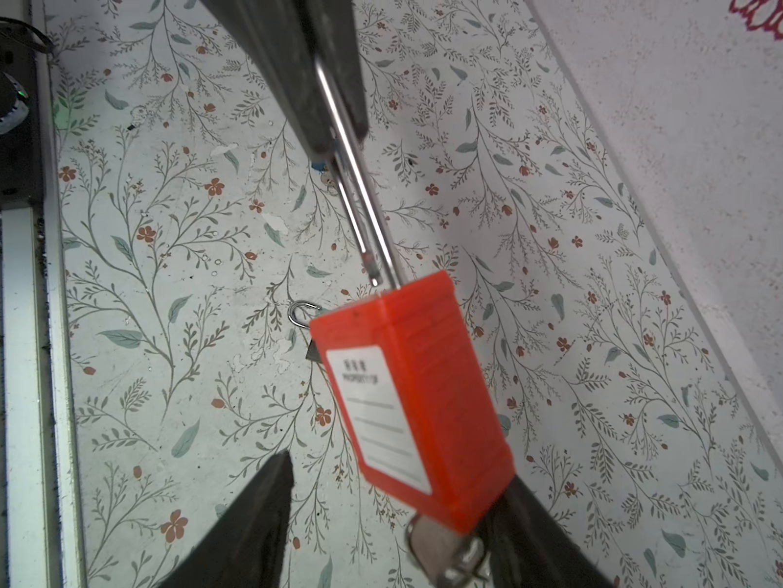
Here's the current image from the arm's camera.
Is the white label within 0.03 m of the gripper's fingertips by straight-line distance? Reply YES or NO.
Answer:
NO
Would the gripper's fingertips need to travel more than 0.09 m in a straight line to reach the red padlock? Reply YES or NO.
Answer:
NO
